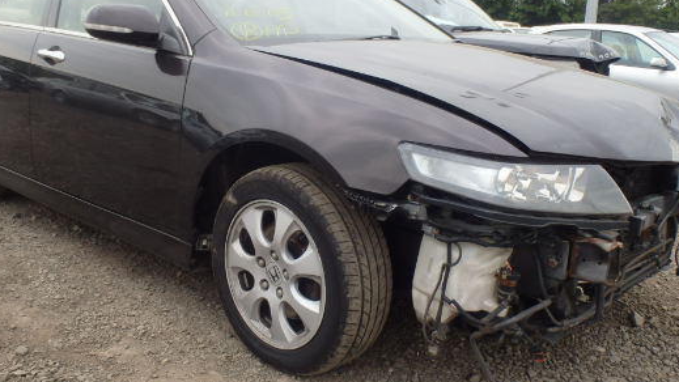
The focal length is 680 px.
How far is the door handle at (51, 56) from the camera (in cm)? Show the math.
Edge pixels: (38, 57), (65, 53)
Real size ≈ 10.9 cm
Apparent size = √((65 − 38)² + (57 − 53)²) = 27 px
Distance = focal length × real size ÷ apparent size = 680 × 10.9 ÷ 27 = 274.5 cm
